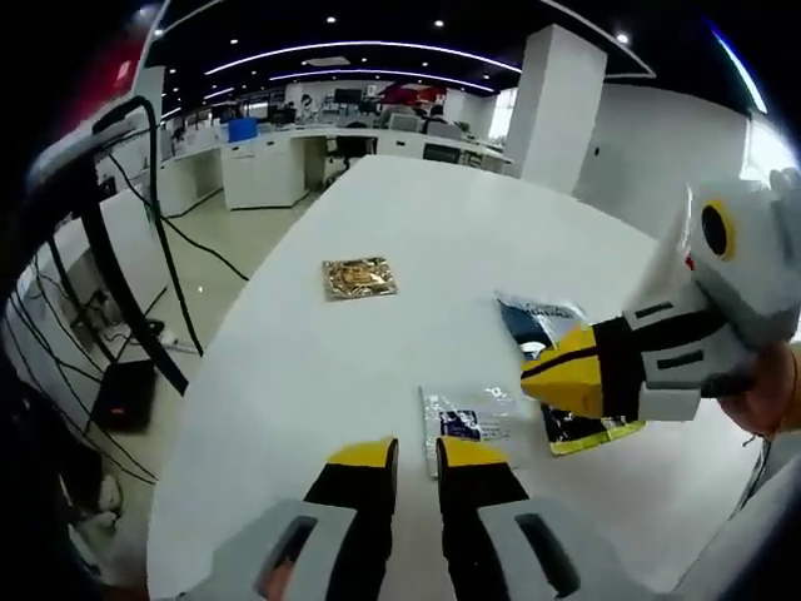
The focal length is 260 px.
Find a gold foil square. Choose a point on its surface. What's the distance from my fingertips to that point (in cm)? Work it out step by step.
Where the fingertips would meet: pixel (407, 416), depth ≈ 12.4 cm
Gold foil square: pixel (357, 278), depth ≈ 24.1 cm
Ahead = object depth - fingertip depth = 24.1 - 12.4 = 11.7 cm
Right of the fingertips ≈ -4.9 cm
Down from the fingertips ≈ -8.5 cm
Straight-line distance = √(ahead² + right² + down²) = √(11.7² + (-4.9)² + (-8.5)²) = 15.3 cm
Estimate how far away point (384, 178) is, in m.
0.549
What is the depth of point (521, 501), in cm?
5.2
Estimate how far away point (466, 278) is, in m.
0.267
